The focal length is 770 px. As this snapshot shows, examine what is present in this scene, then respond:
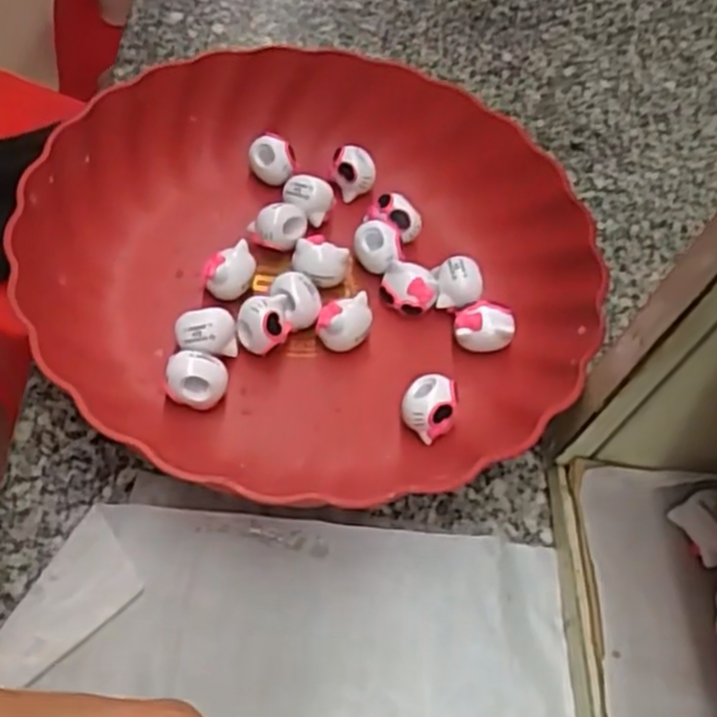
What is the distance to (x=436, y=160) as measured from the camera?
40.9cm

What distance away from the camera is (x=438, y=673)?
27.7 cm

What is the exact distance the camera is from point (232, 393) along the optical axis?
0.33 m

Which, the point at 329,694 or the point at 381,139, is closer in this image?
the point at 329,694

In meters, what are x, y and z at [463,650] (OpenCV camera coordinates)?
(0.037, 0.105, 0.282)

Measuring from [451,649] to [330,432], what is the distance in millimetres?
97

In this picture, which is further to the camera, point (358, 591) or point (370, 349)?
point (370, 349)

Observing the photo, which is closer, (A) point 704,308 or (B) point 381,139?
(A) point 704,308

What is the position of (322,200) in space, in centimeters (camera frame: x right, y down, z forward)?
(-1.8, -7.7, 37.9)

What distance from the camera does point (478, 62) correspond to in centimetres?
49.9

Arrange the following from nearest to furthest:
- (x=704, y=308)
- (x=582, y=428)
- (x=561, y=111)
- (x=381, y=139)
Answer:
(x=704, y=308) → (x=582, y=428) → (x=381, y=139) → (x=561, y=111)

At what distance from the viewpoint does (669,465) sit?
30.9cm

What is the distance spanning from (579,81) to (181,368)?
1.091ft

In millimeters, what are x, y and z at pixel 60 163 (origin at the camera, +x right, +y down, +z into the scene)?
(-135, -88, 337)

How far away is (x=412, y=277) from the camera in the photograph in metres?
0.35

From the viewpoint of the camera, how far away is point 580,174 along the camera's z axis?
44.8 cm

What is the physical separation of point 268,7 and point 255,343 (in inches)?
11.03

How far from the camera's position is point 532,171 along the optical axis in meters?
0.38

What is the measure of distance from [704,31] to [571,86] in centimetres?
12.7

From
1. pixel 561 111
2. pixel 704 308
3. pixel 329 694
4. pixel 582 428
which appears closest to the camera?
pixel 704 308

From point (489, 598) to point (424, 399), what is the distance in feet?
0.26

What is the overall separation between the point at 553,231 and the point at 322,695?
8.89 inches

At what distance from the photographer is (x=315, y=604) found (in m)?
0.28
